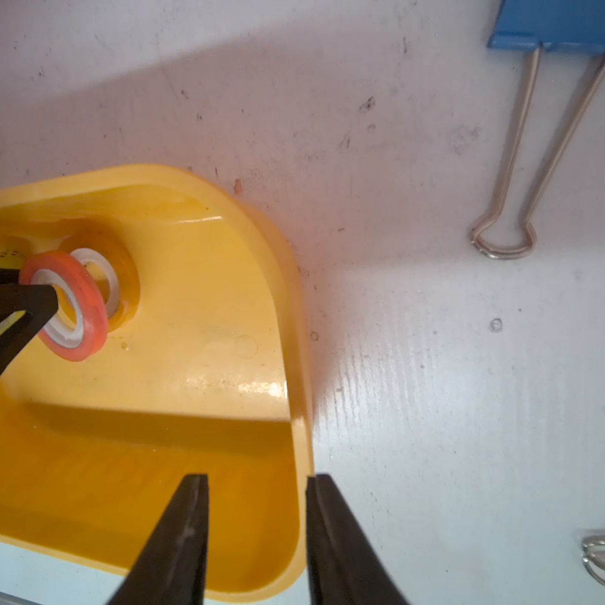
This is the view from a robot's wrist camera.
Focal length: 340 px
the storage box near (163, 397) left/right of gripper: left
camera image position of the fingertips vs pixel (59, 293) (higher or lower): lower
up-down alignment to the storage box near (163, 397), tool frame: down 2 in
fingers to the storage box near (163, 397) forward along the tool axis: 4 in
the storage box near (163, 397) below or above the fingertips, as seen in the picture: above
